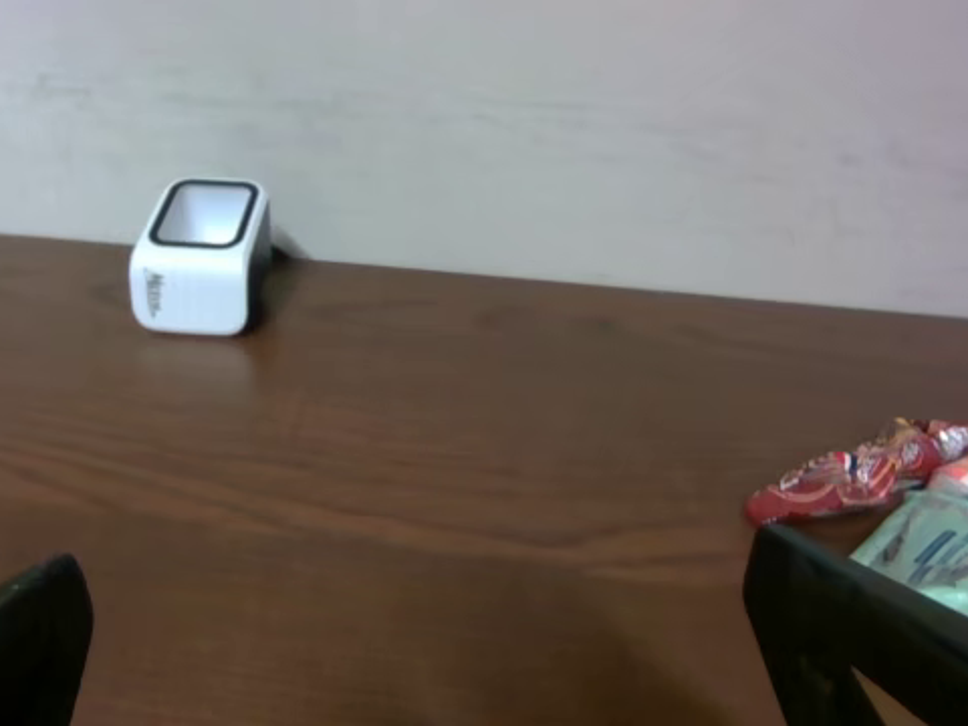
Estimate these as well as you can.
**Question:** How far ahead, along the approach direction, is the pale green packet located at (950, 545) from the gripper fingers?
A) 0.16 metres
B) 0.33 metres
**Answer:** A)

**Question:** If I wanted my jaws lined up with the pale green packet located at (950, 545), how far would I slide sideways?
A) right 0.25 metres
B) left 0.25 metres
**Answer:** A)

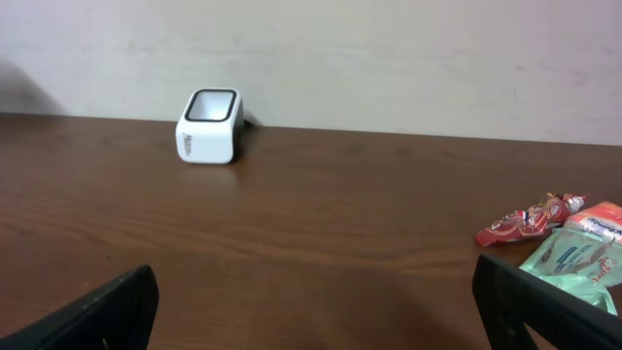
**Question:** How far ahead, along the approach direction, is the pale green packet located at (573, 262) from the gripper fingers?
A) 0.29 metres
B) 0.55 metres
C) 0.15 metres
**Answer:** C)

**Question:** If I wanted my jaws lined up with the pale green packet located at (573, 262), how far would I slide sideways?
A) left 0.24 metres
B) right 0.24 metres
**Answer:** B)

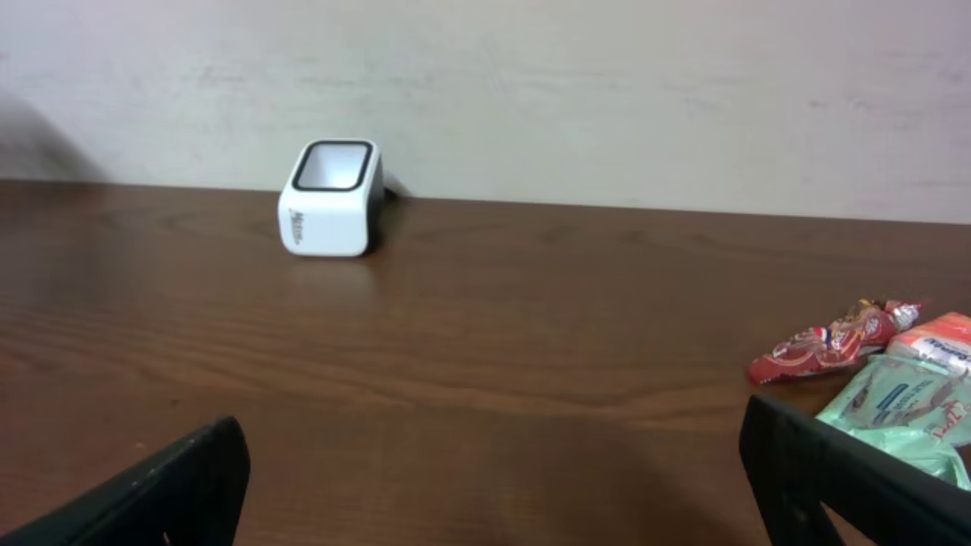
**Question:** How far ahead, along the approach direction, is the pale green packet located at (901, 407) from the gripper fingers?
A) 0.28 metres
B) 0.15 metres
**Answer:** B)

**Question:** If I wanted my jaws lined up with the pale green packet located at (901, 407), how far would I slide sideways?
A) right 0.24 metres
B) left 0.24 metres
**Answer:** A)

